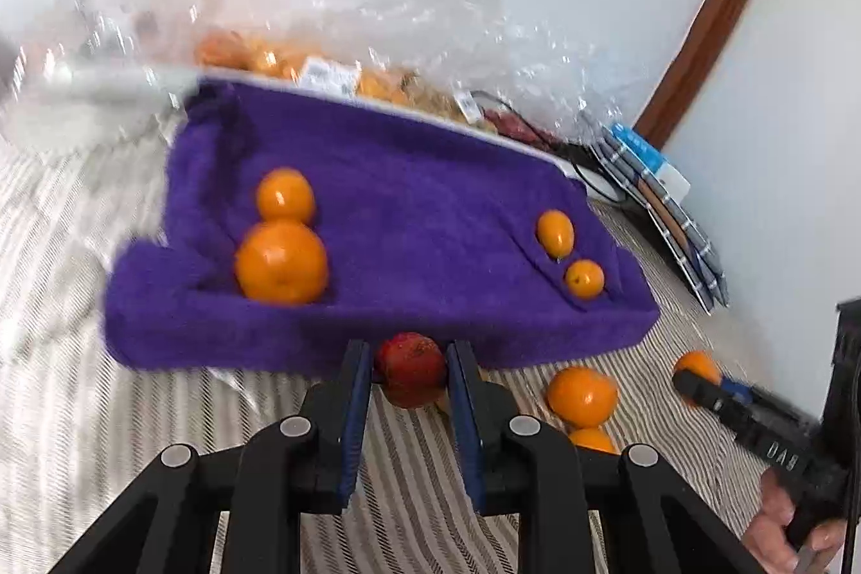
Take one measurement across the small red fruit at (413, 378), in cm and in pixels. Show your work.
Real span ~ 2.4 cm
Opposite edges: (402, 333), (420, 407)
Span in pixels = sqrt((420 - 402)**2 + (407 - 333)**2) = 76 px
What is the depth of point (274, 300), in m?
0.16
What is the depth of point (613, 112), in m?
0.58
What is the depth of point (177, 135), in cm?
19.3
